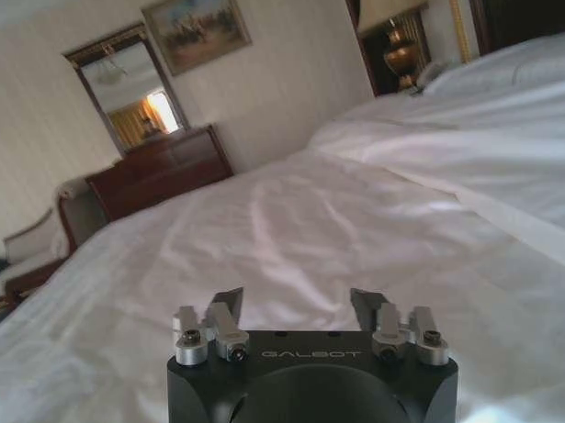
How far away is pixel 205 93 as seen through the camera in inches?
131.90

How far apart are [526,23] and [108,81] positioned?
309.0 cm

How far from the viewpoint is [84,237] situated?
295.1cm

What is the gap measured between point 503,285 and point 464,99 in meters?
0.673

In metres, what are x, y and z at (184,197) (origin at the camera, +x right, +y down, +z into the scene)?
(-0.417, -0.058, 1.530)

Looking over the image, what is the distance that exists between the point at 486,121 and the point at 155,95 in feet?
10.458

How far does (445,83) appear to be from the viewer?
155.6 cm

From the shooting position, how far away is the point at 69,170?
11.007ft

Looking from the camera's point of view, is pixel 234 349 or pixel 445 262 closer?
pixel 234 349

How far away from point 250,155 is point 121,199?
1240 millimetres

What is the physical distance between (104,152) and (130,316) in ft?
10.265

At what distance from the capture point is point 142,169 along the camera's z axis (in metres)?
3.027

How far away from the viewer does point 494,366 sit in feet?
0.971

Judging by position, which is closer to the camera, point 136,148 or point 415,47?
point 415,47

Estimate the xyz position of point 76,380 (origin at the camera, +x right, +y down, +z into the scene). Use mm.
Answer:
(-304, 250, 523)

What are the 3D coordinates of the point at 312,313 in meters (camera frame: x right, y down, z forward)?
(0.039, 0.132, 0.463)

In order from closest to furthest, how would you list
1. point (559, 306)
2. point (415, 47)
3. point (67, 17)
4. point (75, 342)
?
point (559, 306) < point (75, 342) < point (415, 47) < point (67, 17)

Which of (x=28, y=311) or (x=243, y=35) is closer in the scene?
(x=28, y=311)

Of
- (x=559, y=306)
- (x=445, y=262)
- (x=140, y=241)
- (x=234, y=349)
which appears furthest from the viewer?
(x=140, y=241)

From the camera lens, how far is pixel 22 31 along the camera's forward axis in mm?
3041

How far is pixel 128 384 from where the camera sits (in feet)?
1.556

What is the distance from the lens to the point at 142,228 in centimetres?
127.3

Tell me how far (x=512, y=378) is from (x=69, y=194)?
10.088ft
